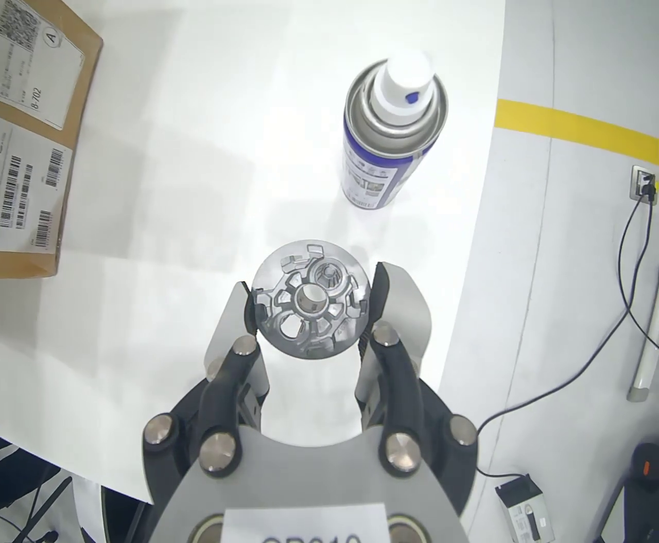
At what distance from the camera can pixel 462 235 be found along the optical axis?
187 mm

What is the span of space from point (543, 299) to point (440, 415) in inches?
36.80

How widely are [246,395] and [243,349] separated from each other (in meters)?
0.01

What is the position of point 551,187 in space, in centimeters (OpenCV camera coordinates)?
(74.1, -28.1, 75.2)

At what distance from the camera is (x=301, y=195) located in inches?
7.89

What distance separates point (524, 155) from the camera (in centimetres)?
76.0

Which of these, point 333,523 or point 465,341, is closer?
point 333,523

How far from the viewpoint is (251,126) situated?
201 mm

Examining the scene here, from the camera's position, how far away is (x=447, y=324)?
0.19 metres

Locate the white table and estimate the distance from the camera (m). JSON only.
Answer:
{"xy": [206, 127], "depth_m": 0.205}

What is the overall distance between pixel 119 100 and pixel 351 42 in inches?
8.38

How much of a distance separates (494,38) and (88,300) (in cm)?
42.1

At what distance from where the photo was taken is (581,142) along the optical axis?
753 millimetres

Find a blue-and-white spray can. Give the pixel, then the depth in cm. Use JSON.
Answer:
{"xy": [382, 154], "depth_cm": 10.0}

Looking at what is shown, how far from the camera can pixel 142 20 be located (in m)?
0.20

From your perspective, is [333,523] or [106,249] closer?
[333,523]

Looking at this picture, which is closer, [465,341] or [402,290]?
[402,290]

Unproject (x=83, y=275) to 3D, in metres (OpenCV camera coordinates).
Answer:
(-0.225, 0.001, 0.227)

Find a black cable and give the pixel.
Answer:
(629, 308)

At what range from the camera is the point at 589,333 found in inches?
28.77
